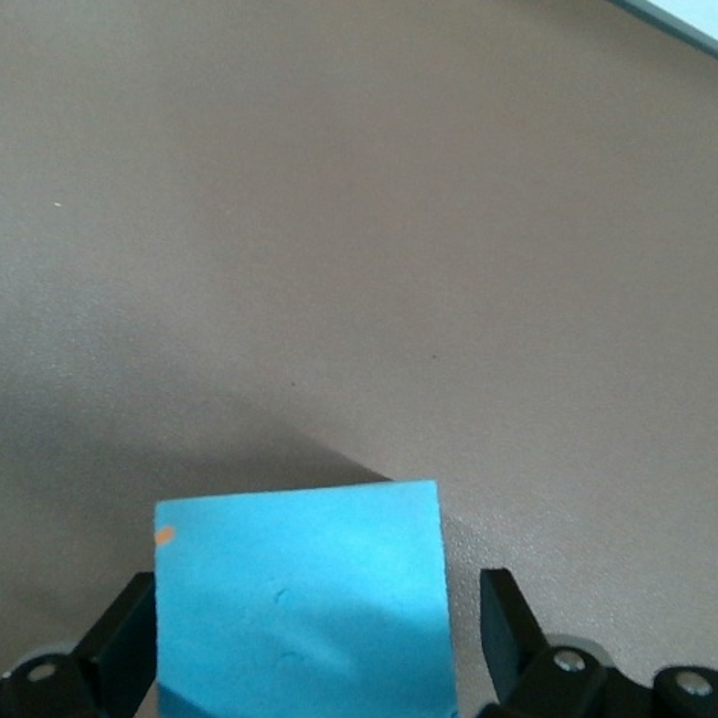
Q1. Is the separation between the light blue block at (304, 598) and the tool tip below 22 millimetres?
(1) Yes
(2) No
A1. (2) No

